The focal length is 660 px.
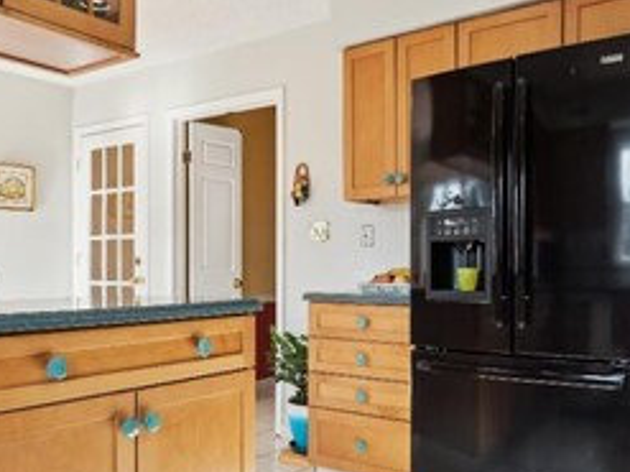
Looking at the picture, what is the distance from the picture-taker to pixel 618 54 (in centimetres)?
225

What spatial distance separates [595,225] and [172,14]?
2818 millimetres

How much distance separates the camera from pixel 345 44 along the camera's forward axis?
357 cm

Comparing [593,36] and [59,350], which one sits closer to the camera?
[59,350]

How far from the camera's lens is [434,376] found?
2589 millimetres

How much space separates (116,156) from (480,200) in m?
3.48

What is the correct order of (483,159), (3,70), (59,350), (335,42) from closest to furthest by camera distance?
(59,350), (483,159), (335,42), (3,70)

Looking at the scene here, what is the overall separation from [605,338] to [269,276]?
4.10 metres

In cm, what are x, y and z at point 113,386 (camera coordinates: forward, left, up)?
(157, 49, -37)

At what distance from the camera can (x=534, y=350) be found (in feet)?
7.69

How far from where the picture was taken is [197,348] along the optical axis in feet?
5.93

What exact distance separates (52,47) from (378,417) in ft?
6.45

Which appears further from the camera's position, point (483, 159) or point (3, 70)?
point (3, 70)

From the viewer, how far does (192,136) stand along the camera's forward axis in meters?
4.82

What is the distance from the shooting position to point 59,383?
4.79 ft

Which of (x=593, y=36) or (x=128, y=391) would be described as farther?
(x=593, y=36)

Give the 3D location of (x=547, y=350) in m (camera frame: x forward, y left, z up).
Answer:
(2.32, -0.82, -0.41)

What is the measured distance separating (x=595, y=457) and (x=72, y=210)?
4.44 m

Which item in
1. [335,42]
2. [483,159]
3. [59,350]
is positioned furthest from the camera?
[335,42]

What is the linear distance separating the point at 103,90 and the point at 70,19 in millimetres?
3368

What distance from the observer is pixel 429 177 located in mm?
2668

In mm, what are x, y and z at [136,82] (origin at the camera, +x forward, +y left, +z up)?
(5053, 1351, 1139)

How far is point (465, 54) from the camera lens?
315 cm
